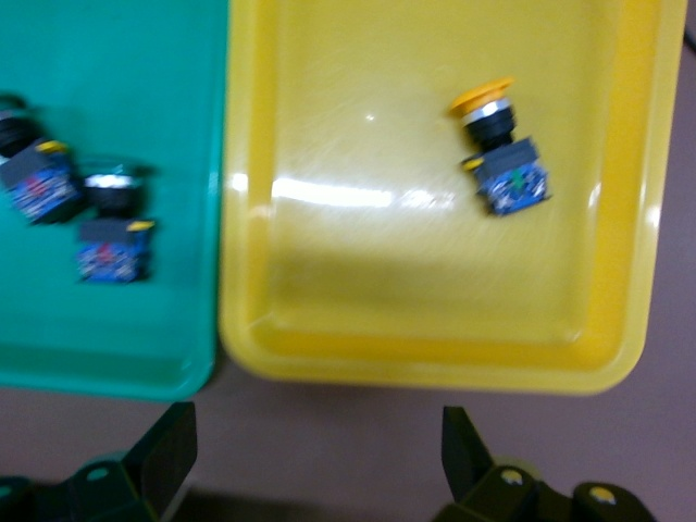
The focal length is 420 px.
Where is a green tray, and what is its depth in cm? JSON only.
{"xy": [122, 78], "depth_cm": 27.5}
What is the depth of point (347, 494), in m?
0.300
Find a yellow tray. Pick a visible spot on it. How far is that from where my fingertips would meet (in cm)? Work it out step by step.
Where the fingertips would meet: at (323, 416), depth: about 16.4 cm
Yellow tray: at (371, 271), depth: about 28.6 cm
Ahead = object depth - fingertip depth = 28.6 - 16.4 = 12.2 cm
Right of the fingertips: about 2.5 cm
Down from the fingertips: about -5.4 cm
Distance = sqrt(ahead^2 + right^2 + down^2) = sqrt(12.2^2 + 2.5^2 + (-5.4)^2) = 13.6 cm
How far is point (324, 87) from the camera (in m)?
0.275
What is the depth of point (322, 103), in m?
0.276
